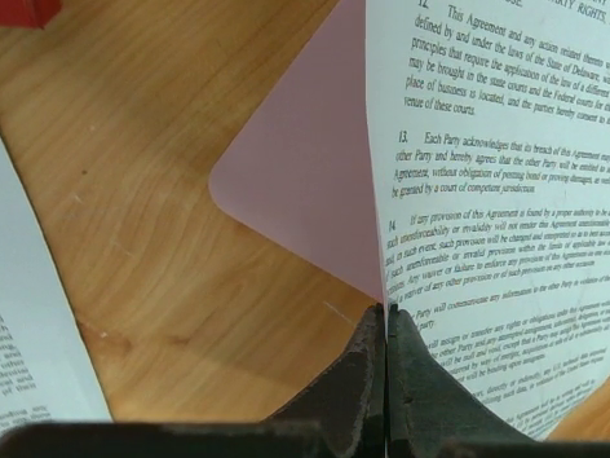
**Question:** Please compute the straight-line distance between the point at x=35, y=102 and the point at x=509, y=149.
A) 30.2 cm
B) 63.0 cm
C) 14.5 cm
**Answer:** C) 14.5 cm

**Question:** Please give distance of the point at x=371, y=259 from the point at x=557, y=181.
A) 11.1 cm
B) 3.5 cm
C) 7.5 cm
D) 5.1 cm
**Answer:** C) 7.5 cm

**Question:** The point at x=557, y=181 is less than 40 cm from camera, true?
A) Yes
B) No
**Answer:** A) Yes

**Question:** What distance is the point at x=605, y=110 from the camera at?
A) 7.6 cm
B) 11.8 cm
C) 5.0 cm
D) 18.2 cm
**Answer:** D) 18.2 cm

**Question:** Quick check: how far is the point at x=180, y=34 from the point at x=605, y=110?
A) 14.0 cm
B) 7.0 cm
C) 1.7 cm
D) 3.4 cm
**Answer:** A) 14.0 cm

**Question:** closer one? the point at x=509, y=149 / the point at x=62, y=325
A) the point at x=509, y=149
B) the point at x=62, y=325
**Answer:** A) the point at x=509, y=149

